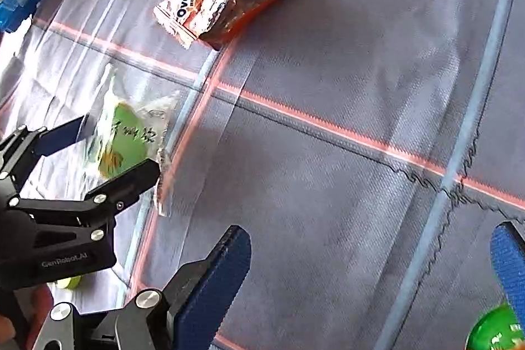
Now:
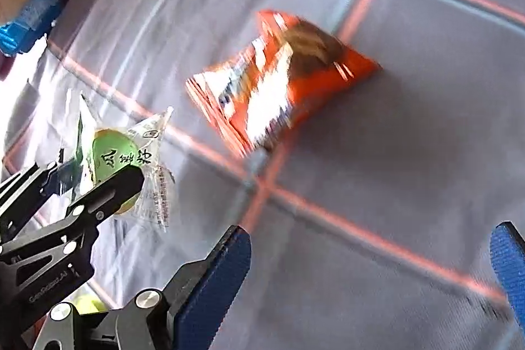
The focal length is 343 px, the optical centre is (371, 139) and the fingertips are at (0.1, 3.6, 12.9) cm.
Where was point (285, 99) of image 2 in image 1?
out of view
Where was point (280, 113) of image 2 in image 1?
[221, 10]
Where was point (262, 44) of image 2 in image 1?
out of view
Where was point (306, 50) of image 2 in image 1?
out of view
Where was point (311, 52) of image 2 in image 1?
out of view
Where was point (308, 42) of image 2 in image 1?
out of view
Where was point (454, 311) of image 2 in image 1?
[378, 178]
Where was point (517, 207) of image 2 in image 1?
[429, 80]
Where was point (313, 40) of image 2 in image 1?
out of view
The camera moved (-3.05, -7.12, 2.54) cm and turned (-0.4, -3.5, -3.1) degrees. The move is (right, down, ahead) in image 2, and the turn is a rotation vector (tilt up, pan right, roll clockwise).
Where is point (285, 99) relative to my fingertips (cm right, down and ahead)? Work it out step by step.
Match in image 1: out of view, so can't triangulate
Estimated depth ≈ 15.5 cm
Right of the camera = (x - centre x) × depth / focal length = (285 - 371) × 15.5 / 343 = -3.9 cm
Down from the camera = (y - centre y) × depth / focal length = (99 - 139) × 15.5 / 343 = -1.8 cm
From the fingertips = (right, down, depth) - fingertips = (-3.9, -1.8, 15.5) - (0.1, 3.6, 12.9) = (-4.0, -5.4, 2.6) cm
Would closing now pinch that exact spot? no
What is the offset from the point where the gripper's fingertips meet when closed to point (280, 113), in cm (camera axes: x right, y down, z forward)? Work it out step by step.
Match in image 1: (221, 10)
Lens distortion: too large to triangulate
Estimated depth ≈ 15.6 cm
Right of the camera ≈ -4.3 cm
Down from the camera ≈ -1.2 cm
From the fingertips = (right, down, depth) - fingertips = (-4.3, -1.2, 15.6) - (0.1, 3.6, 12.9) = (-4.4, -4.8, 2.7) cm
Would closing now pinch that exact spot? no
